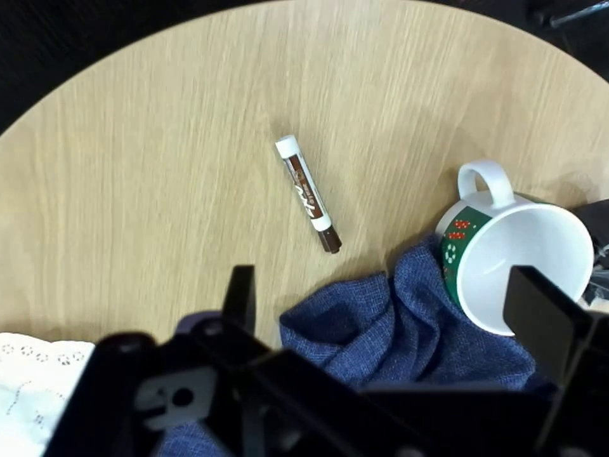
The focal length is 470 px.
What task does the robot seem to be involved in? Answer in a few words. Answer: Handling objects on a table
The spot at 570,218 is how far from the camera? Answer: Its depth is about 38.8 centimetres.
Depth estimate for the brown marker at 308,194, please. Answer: Depth: 41.7 centimetres.
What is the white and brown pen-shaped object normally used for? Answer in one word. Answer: Writing
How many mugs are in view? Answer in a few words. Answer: Just one mug
